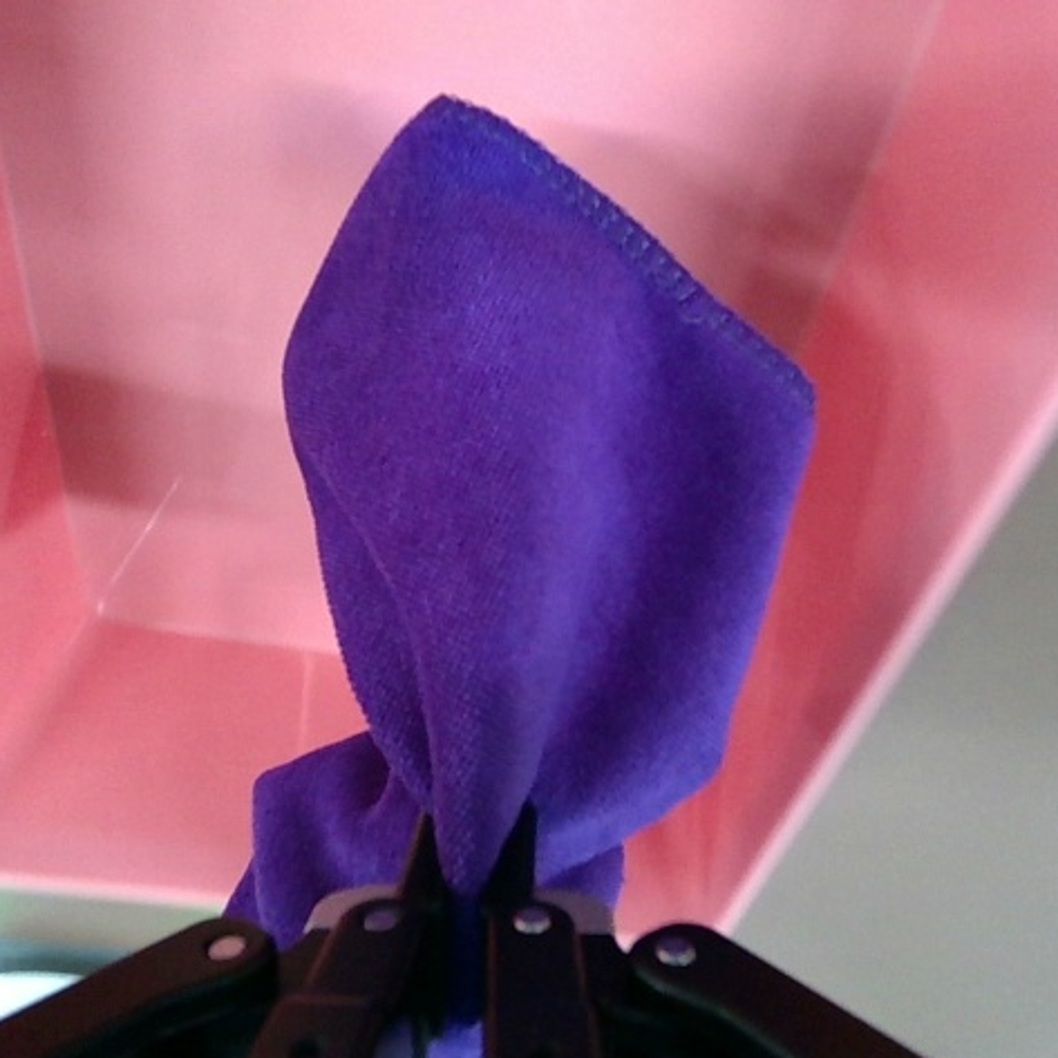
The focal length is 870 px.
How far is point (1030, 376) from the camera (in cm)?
15.1
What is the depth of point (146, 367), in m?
0.26
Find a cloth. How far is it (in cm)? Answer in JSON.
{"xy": [535, 537], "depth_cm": 14.8}
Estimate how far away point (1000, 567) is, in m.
0.30
